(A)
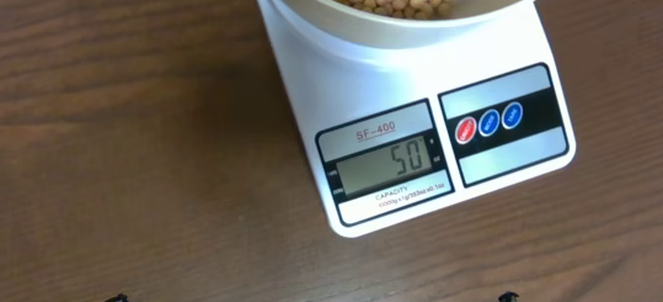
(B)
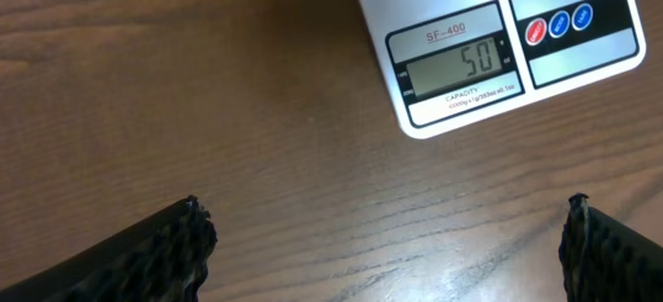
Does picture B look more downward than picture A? yes
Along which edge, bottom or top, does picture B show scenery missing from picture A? bottom
